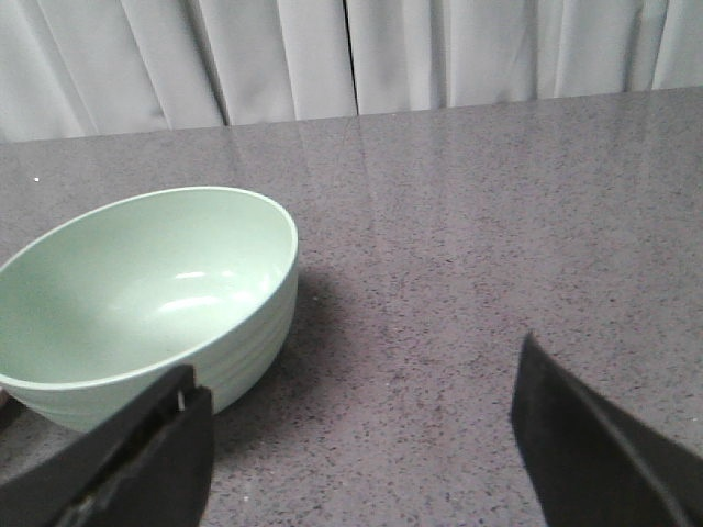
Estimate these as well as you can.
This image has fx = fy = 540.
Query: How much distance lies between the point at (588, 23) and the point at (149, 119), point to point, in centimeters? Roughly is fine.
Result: 61 cm
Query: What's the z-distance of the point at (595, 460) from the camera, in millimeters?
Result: 81 mm
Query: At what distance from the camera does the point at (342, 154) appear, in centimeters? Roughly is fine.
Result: 67 cm
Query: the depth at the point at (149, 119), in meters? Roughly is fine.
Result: 0.80 m
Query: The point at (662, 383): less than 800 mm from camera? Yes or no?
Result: yes
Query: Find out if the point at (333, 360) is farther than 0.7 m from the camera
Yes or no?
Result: no
